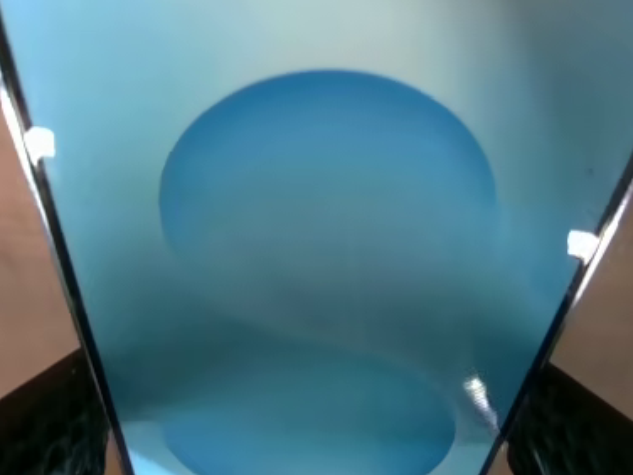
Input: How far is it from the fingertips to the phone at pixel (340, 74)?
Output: 2.4 in
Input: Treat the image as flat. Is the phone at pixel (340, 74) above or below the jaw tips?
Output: above
